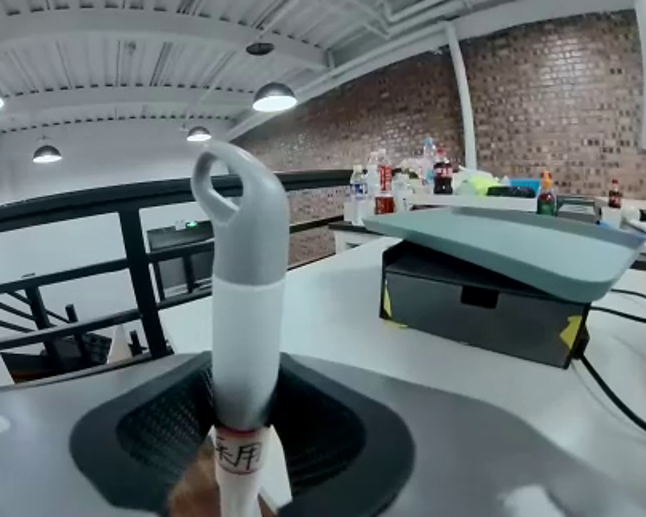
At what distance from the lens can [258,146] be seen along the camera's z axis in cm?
480.2

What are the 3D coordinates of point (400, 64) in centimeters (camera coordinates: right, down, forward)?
(112.0, -231.9, 255.3)

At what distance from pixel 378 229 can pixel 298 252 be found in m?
4.238

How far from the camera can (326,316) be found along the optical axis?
304mm

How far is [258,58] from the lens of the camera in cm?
287.7

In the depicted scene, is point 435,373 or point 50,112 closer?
point 435,373

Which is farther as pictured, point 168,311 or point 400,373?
point 168,311

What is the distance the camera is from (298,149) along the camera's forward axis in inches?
160.43

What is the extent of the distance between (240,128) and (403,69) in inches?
148.45

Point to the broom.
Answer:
(247,312)

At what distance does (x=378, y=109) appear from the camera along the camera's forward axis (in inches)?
116.34

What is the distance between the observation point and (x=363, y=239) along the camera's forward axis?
0.922 m

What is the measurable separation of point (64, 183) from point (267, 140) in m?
4.476

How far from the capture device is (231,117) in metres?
5.290

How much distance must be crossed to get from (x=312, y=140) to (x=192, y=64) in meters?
2.281

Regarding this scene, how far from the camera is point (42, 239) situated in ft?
8.178

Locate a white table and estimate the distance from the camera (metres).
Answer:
(341, 293), 0.362 metres

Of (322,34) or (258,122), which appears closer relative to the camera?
(322,34)

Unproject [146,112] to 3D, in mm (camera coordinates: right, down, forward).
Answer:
(-3587, -3152, 3628)
